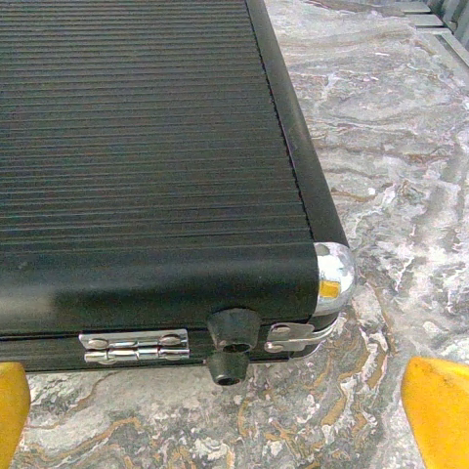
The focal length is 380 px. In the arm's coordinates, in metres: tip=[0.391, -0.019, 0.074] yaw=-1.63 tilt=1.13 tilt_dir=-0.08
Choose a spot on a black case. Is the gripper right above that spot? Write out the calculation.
Black case: pixel (94, 147)
Where the gripper would land: (213, 432)
Gap right in the picture ~ -0.039 m
Gap up in the picture ~ 0.072 m
Picture right, in the arm's axes = (cos(yaw), sin(yaw)) = (cos(-1.63), sin(-1.63)) = (-0.059, -0.998)
Picture up, in the arm's axes = (-sin(yaw), cos(yaw)) = (0.998, -0.059)
Move = gap right * picture right + gap up * picture up = -0.039 * (-0.059, -0.998) + 0.072 * (0.998, -0.059) = (0.074, 0.035) m
Target = tip + move = (0.391, -0.019) + (0.074, 0.035) = (0.465, 0.016) m
Distance to move = sqrt(0.074**2 + 0.035**2) = 0.082 m
Lined up (within 0.02 m)? 0.082 >= 0.02, so no
